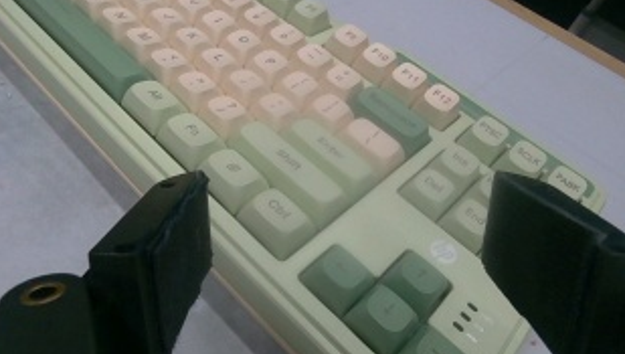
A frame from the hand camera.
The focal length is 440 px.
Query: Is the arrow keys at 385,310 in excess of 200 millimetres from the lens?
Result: no
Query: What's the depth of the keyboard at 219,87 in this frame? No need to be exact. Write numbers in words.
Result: one hundred ninety-one millimetres
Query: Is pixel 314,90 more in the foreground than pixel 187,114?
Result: no
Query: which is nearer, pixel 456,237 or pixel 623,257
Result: pixel 623,257
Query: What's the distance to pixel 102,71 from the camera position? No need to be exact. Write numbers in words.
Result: one hundred seventy-nine millimetres
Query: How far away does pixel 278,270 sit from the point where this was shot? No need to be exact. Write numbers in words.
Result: one hundred forty-two millimetres
